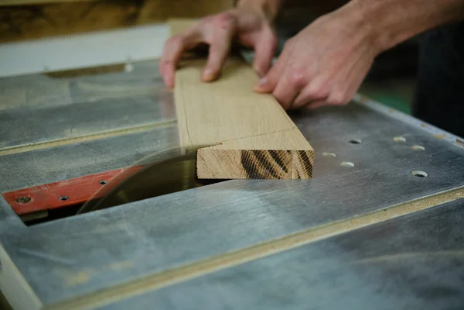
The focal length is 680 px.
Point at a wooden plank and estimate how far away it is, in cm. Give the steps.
Position in the image: (237, 124)
Edge pixels: (170, 25), (308, 178)
Span in the image = √((308 - 170)² + (178 - 25)²) = 206 px
Real span ≈ 21.3 cm
Depth = focal length × real span / span in the image = 680 × 21.3 / 206 = 70.3 cm
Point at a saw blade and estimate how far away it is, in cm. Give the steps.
Position in the image: (150, 182)
Edge pixels: (77, 211), (195, 165)
Span in the image = √((195 - 77)² + (211 - 165)²) = 127 px
Real span ≈ 12.8 cm
Depth = focal length × real span / span in the image = 680 × 12.8 / 127 = 68.5 cm
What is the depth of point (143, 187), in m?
0.672
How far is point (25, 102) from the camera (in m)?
0.835
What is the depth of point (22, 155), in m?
0.710
